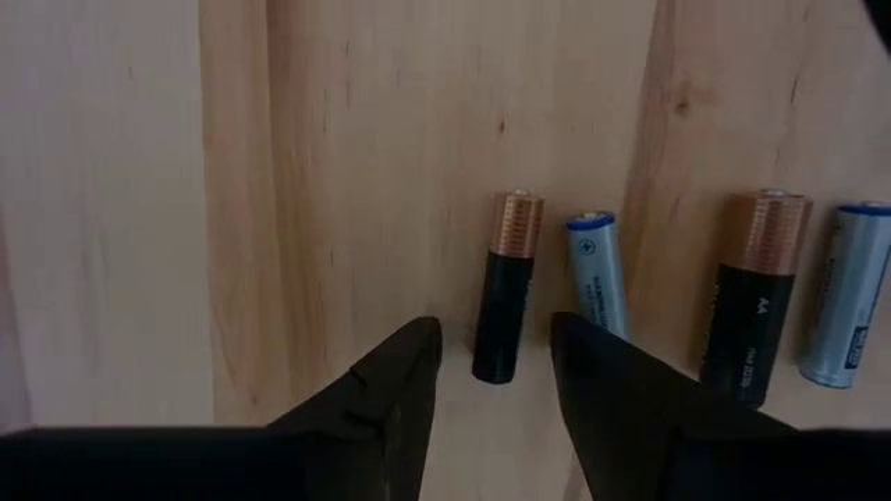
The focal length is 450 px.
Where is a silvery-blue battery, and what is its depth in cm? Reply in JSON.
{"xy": [855, 265], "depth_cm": 9.9}
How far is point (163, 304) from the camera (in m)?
0.101
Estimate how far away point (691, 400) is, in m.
0.064
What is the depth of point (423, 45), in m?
0.091
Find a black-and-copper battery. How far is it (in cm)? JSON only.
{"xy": [518, 206], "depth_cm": 9.5}
